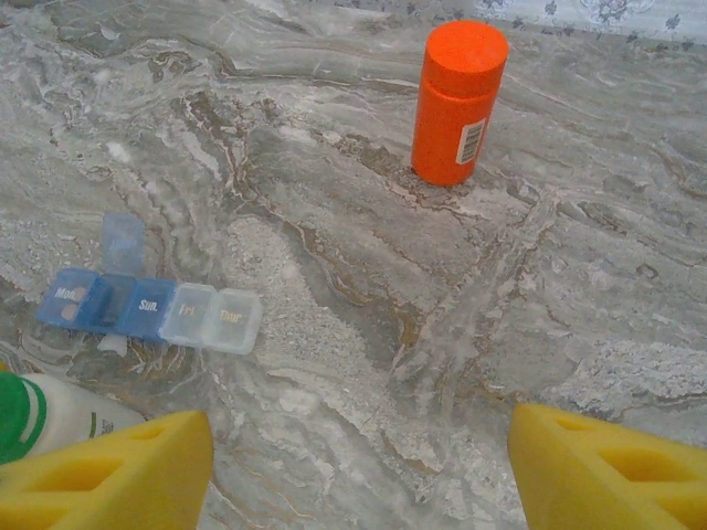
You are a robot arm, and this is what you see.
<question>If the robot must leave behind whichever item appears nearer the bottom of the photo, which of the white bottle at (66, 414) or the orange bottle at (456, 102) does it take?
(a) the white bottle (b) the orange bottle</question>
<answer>b</answer>
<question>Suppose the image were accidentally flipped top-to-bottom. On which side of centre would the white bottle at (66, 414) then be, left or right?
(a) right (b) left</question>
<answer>b</answer>
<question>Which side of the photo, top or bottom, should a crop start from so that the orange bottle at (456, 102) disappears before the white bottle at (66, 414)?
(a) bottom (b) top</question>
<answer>b</answer>
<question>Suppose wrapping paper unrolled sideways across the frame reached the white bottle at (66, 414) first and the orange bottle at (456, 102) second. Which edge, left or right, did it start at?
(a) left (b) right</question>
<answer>a</answer>
